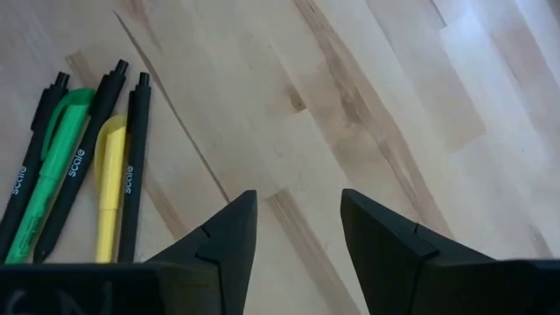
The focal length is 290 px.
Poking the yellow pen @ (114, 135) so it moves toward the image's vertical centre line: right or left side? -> left
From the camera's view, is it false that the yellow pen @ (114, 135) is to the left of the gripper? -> no
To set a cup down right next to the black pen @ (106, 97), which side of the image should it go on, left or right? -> left
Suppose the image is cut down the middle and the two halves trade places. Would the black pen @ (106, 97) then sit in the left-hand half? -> no
